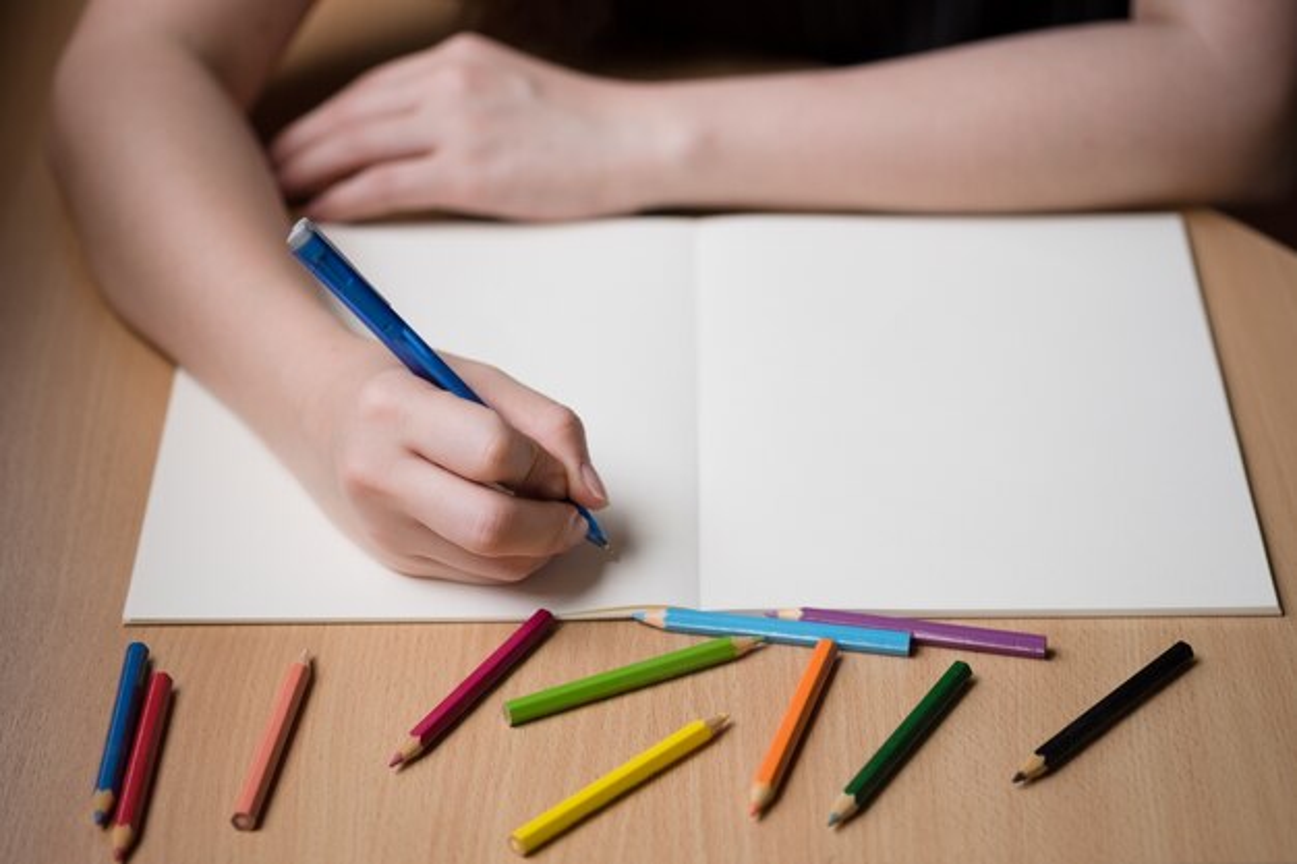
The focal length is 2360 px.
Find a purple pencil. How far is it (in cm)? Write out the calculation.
Location: (931, 632)
Endpoints: (773, 612), (1047, 649)
Apparent size = √((1047 − 773)² + (649 − 612)²) = 276 px
True size ≈ 8.6 cm
Distance = focal length × true size / apparent size = 2360 × 8.6 / 276 = 73.5 cm
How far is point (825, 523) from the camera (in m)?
0.766
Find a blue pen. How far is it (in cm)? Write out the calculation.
Location: (388, 324)
Endpoints: (293, 228), (608, 543)
Apparent size = √((608 − 293)² + (543 − 228)²) = 445 px
True size ≈ 13.2 cm
Distance = focal length × true size / apparent size = 2360 × 13.2 / 445 = 70.0 cm
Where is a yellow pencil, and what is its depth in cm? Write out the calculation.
Location: (614, 784)
Endpoints: (512, 848), (728, 715)
Apparent size = √((728 − 512)² + (848 − 715)²) = 254 px
True size ≈ 7.5 cm
Distance = focal length × true size / apparent size = 2360 × 7.5 / 254 = 69.7 cm
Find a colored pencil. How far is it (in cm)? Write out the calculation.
Location: (775, 630)
Endpoints: (630, 616), (908, 645)
Apparent size = √((908 − 630)² + (645 − 616)²) = 280 px
True size ≈ 8.7 cm
Distance = focal length × true size / apparent size = 2360 × 8.7 / 280 = 73.3 cm
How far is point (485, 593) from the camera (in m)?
0.753
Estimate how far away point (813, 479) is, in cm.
77.7
